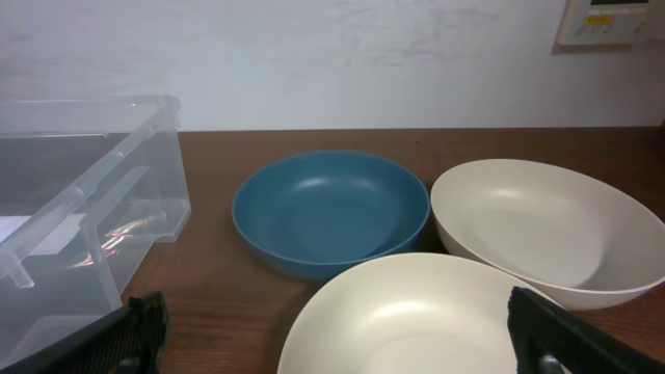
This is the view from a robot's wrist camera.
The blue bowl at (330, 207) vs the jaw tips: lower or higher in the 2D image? higher
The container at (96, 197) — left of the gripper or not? yes
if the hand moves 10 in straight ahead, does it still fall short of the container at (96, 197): no
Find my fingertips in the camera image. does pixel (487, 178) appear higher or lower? higher
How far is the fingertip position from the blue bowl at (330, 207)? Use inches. 12.5 in
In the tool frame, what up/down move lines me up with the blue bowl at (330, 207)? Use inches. down by 4.9 in
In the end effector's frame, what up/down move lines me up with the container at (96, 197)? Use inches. down by 1.7 in
